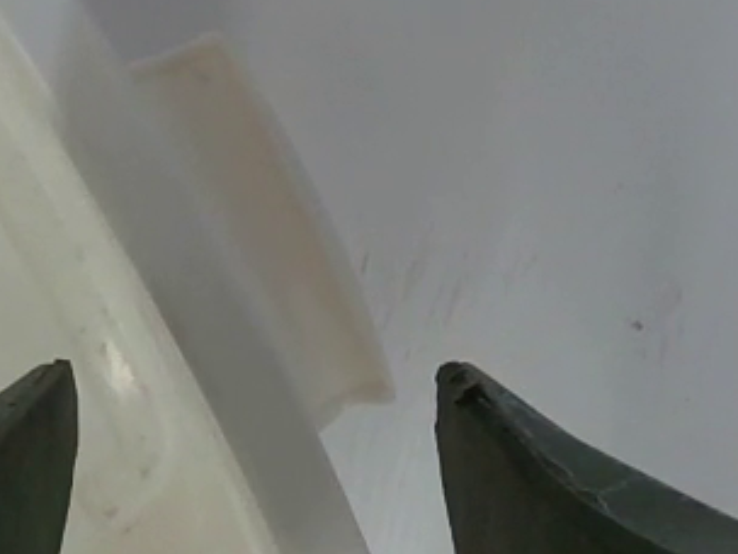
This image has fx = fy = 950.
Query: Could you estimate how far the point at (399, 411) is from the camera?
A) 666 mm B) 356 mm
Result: B)
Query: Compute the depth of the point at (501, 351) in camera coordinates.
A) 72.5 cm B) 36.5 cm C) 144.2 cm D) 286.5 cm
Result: B)
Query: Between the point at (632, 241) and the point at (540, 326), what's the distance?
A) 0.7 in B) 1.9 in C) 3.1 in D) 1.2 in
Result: B)
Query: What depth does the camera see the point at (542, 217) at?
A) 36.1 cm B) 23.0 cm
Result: A)
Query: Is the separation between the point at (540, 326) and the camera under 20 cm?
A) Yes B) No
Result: B)
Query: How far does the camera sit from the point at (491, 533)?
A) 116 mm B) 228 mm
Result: A)
